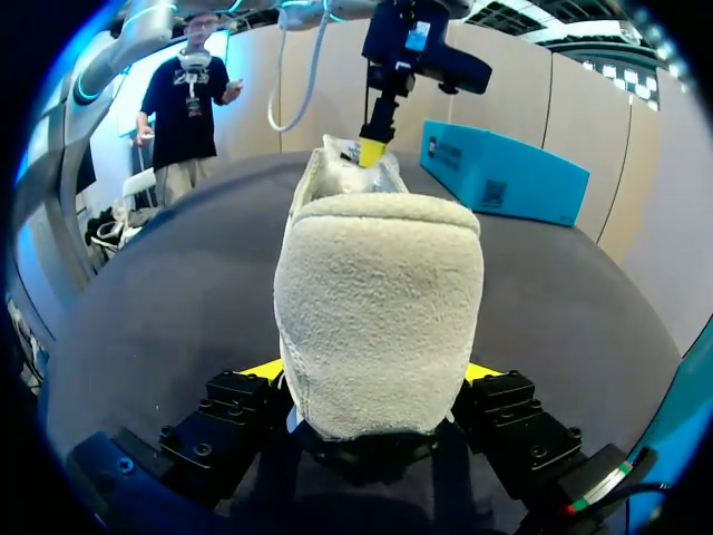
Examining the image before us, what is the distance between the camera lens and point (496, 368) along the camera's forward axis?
5.51 inches

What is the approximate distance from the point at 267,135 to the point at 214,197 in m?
1.629

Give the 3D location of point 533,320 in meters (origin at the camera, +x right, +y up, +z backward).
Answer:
(0.148, -0.043, -0.176)

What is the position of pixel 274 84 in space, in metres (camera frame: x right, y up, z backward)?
(-0.784, 1.525, -1.296)

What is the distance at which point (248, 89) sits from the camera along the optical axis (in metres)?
1.263

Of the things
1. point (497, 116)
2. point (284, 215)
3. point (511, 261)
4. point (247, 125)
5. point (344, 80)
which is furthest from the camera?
point (247, 125)

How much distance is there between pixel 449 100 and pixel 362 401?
76.81 inches

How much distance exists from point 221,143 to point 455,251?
2249mm

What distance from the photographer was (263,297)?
0.186 meters

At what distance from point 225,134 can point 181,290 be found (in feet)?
6.715

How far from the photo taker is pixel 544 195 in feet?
1.112

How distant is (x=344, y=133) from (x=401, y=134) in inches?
15.81

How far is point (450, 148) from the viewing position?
413 mm

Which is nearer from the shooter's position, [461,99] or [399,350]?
[399,350]

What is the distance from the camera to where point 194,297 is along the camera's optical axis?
176mm

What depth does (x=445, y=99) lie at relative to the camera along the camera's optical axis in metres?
1.335

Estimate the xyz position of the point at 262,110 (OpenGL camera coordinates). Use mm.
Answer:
(-897, 1333, -1416)

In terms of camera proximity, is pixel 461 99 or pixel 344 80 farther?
pixel 461 99

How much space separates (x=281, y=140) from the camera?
5.289ft

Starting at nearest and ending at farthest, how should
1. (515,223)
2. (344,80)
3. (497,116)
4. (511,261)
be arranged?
(511,261) < (515,223) < (344,80) < (497,116)

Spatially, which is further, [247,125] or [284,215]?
[247,125]

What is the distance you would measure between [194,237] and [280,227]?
5.42 inches

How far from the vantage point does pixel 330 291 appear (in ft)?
0.185
